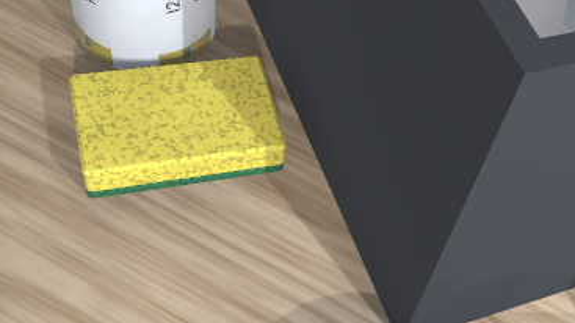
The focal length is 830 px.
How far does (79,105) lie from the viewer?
0.49 meters

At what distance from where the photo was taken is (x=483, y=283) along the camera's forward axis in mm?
416

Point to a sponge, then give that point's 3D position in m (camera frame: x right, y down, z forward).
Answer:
(174, 126), at (-0.064, -0.020, 0.492)

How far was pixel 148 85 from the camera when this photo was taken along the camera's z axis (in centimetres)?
50.8

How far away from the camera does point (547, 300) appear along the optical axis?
0.47 meters

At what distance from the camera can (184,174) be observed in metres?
0.49

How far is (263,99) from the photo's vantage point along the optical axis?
1.672ft
